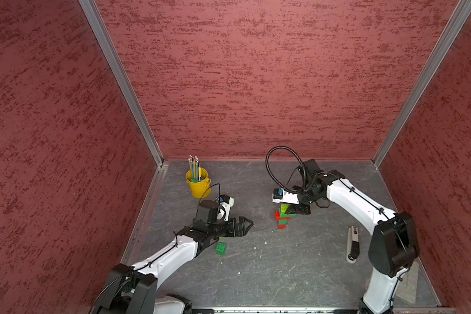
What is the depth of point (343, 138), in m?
1.150
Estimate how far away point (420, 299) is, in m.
0.808
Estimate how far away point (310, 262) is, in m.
0.887
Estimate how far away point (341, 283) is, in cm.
84.2
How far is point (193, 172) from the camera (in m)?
1.013
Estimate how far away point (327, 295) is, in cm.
81.6
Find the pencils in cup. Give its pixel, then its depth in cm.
(194, 168), 100.8 cm
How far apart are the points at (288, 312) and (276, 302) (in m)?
0.049
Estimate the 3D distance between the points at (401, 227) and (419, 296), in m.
0.479
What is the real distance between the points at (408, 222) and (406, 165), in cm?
65.3
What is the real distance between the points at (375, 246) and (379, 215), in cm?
7.0
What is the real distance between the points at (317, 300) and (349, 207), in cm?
41.2
